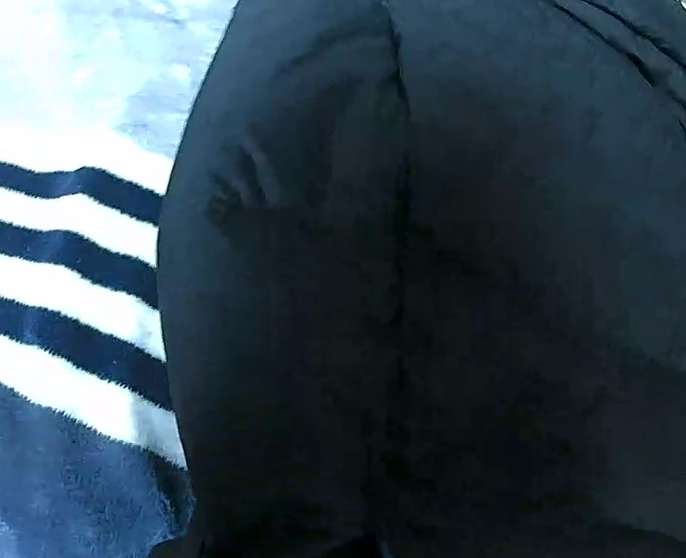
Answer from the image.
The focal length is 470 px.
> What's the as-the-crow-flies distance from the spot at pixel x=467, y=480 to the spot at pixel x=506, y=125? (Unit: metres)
0.133 m.
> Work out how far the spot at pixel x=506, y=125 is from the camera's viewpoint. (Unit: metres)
0.173 m.
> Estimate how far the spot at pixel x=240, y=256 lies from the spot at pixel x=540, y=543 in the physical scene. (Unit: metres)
0.117 m.
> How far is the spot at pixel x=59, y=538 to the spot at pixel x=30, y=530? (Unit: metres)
0.009 m.
